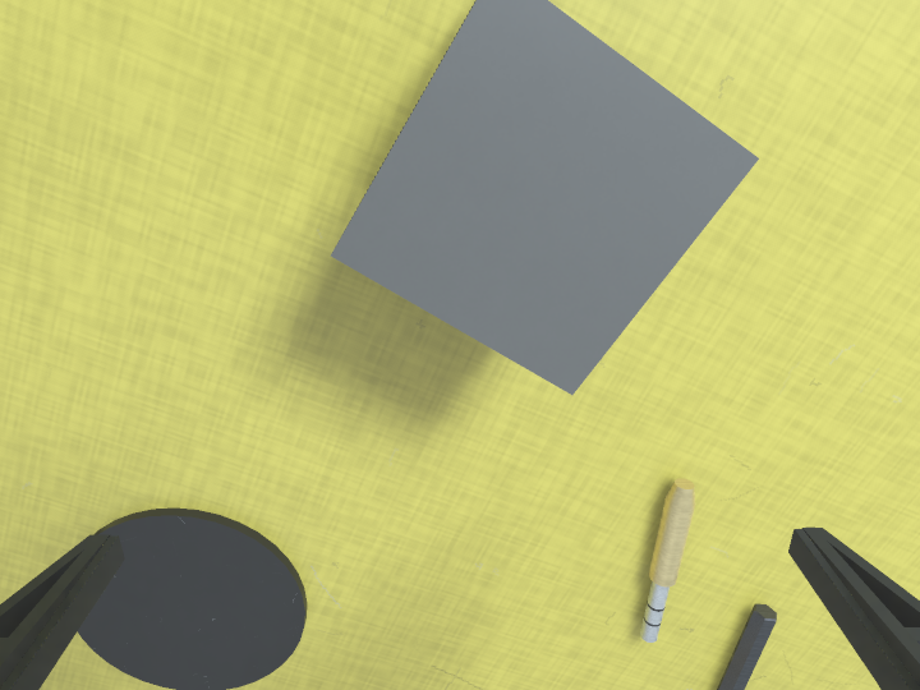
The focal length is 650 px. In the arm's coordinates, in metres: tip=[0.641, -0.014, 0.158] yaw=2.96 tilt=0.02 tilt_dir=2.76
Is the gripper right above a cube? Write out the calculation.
Cube: at (539, 191)
Where the gripper would land: (449, 317)
Offset right in the picture ≈ 0.016 m
Offset up in the picture ≈ 0.049 m
Picture right, in the arm's axes = (cos(yaw), sin(yaw)) = (cos(2.96), sin(2.96)) = (-0.984, 0.181)
Picture up, in the arm's axes = (-sin(yaw), cos(yaw)) = (-0.181, -0.984)
Move = offset right * picture right + offset up * picture up = 0.016 * (-0.984, 0.181) + 0.049 * (-0.181, -0.984) = (-0.025, -0.045) m
New position = tip + move = (0.641, -0.014) + (-0.025, -0.045) = (0.616, -0.059) m
Distance to move = sqrt((-0.025)^2 + (-0.045)^2) = 0.051 m
Lined up (within 0.02 m)? 0.051 >= 0.02, so no
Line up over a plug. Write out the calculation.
Plug: at (668, 553)
Where the gripper would land: (449, 317)
Offset right in the picture ≈ 0.074 m
Offset up in the picture ≈ -0.085 m
Picture right, in the arm's axes = (cos(yaw), sin(yaw)) = (cos(2.96), sin(2.96)) = (-0.984, 0.181)
Picture up, in the arm's axes = (-sin(yaw), cos(yaw)) = (-0.181, -0.984)
Move = offset right * picture right + offset up * picture up = 0.074 * (-0.984, 0.181) + (-0.085) * (-0.181, -0.984) = (-0.057, 0.097) m
New position = tip + move = (0.641, -0.014) + (-0.057, 0.097) = (0.584, 0.083) m
Distance to move = sqrt((-0.057)^2 + 0.097^2) = 0.113 m
Lined up before the move (within 0.02 m)? 0.113 >= 0.02, so no
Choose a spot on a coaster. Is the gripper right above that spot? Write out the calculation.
Coaster: at (196, 602)
Where the gripper would land: (449, 317)
Offset right in the picture ≈ -0.094 m
Offset up in the picture ≈ -0.107 m
Picture right, in the arm's axes = (cos(yaw), sin(yaw)) = (cos(2.96), sin(2.96)) = (-0.984, 0.181)
Picture up, in the arm's axes = (-sin(yaw), cos(yaw)) = (-0.181, -0.984)
Move = offset right * picture right + offset up * picture up = -0.094 * (-0.984, 0.181) + (-0.107) * (-0.181, -0.984) = (0.112, 0.088) m
New position = tip + move = (0.641, -0.014) + (0.112, 0.088) = (0.753, 0.074) m
Distance to move = sqrt(0.112^2 + 0.088^2) = 0.142 m
Lined up (within 0.02 m)? 0.142 >= 0.02, so no
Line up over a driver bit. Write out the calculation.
Driver bit: at (749, 648)
Where the gripper would land: (449, 317)
Offset right in the picture ≈ 0.111 m
Offset up in the picture ≈ -0.134 m
Picture right, in the arm's axes = (cos(yaw), sin(yaw)) = (cos(2.96), sin(2.96)) = (-0.984, 0.181)
Picture up, in the arm's axes = (-sin(yaw), cos(yaw)) = (-0.181, -0.984)
Move = offset right * picture right + offset up * picture up = 0.111 * (-0.984, 0.181) + (-0.134) * (-0.181, -0.984) = (-0.085, 0.152) m
New position = tip + move = (0.641, -0.014) + (-0.085, 0.152) = (0.556, 0.138) m
Distance to move = sqrt((-0.085)^2 + 0.152^2) = 0.174 m
Lined up before the move (within 0.02 m)? 0.174 >= 0.02, so no
